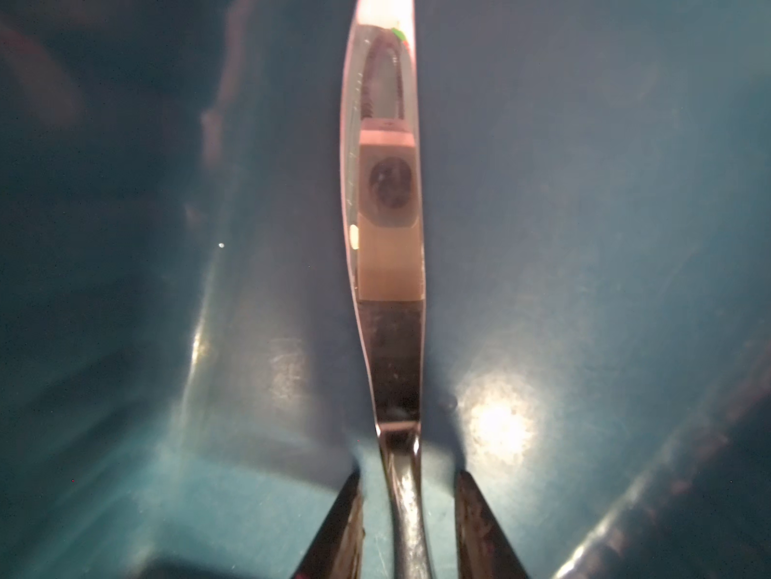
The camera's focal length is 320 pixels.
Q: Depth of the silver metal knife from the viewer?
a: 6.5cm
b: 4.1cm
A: a
